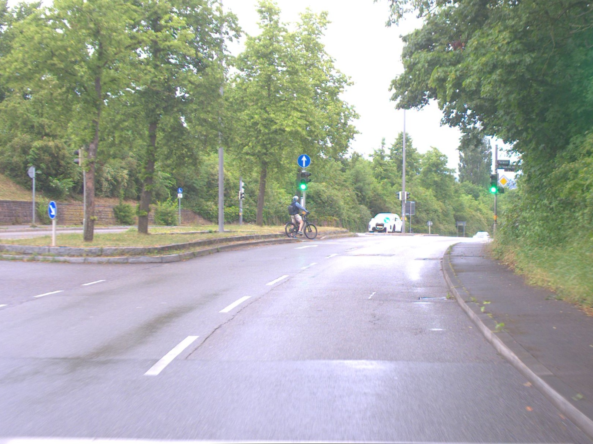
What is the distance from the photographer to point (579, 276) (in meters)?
17.8

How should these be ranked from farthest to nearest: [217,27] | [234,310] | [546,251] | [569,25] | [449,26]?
[217,27], [449,26], [569,25], [546,251], [234,310]

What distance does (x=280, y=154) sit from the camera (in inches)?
2253

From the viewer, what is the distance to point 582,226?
77.2ft

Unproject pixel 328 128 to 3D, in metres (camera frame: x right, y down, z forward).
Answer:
(1.46, -4.27, 58.42)

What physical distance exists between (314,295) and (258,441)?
39.4 feet

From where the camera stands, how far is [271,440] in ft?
26.7

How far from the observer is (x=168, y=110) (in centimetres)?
3829

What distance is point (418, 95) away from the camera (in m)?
31.4

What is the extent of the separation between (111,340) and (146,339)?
0.52 meters

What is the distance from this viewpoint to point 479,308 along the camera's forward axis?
1725cm

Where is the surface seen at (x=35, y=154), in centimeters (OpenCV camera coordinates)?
(-1459, -377, 7124)

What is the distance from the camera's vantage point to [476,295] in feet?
62.2

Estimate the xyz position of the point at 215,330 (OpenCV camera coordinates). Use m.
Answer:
(-0.94, 1.26, 14.81)

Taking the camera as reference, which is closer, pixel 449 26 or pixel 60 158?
pixel 449 26

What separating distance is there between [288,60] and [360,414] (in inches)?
1956

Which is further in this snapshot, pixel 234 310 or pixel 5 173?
pixel 5 173

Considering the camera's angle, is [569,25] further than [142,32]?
No

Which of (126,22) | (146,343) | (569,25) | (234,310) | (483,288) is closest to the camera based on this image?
(146,343)

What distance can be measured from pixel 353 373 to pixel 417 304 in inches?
313

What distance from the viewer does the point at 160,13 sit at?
123 feet

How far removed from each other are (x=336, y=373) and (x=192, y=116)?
89.2ft

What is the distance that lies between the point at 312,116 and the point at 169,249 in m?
27.7
